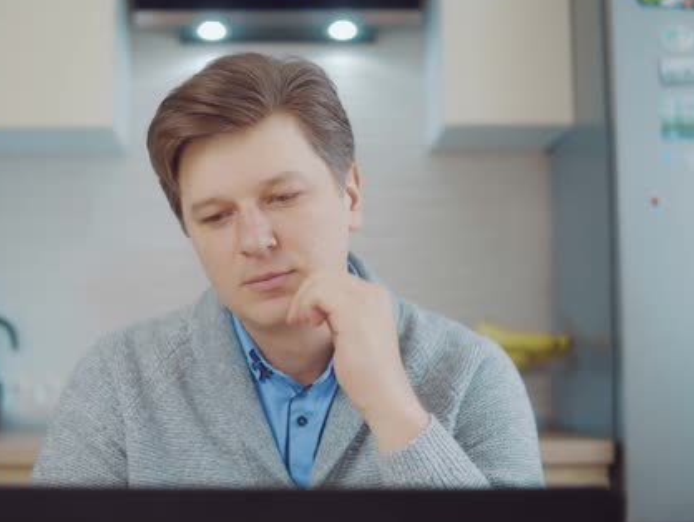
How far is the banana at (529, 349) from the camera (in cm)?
217.4
